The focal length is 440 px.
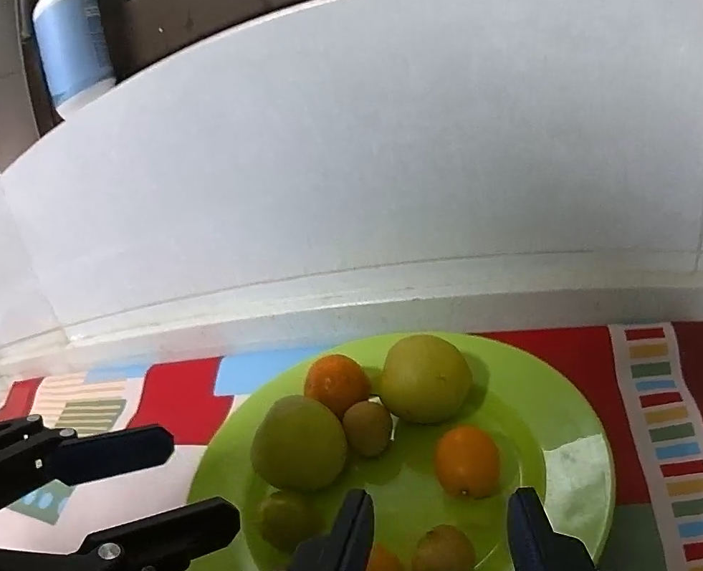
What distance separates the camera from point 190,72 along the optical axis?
26.5cm

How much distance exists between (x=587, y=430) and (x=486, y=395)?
0.06m

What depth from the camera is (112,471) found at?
0.15 meters

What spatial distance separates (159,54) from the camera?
1.082ft

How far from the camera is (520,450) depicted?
0.644ft

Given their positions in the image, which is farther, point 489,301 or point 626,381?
point 489,301

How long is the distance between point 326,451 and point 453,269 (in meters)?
0.15

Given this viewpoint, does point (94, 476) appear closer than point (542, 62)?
Yes

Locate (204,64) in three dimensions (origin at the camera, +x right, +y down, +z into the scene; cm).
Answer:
(-10.4, -15.2, 26.1)

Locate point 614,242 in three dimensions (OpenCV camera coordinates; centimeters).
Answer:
(16.9, -3.6, 25.3)

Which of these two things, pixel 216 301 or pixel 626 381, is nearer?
pixel 626 381

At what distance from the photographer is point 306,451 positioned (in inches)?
7.77

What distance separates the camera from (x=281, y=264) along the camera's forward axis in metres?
0.32

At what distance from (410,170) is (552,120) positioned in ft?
0.30

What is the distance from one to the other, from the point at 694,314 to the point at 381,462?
23.6 cm

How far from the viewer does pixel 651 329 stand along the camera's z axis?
23.3cm

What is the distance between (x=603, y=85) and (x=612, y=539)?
24.6cm

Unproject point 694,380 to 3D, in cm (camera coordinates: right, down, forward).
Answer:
(20.6, 4.9, 20.3)

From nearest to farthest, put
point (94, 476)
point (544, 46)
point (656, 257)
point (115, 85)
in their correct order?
point (94, 476)
point (544, 46)
point (656, 257)
point (115, 85)

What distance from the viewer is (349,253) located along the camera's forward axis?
0.31 m

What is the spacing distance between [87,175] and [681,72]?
432 mm

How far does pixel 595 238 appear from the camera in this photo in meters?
0.26

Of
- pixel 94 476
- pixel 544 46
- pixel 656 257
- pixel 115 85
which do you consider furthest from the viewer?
pixel 115 85
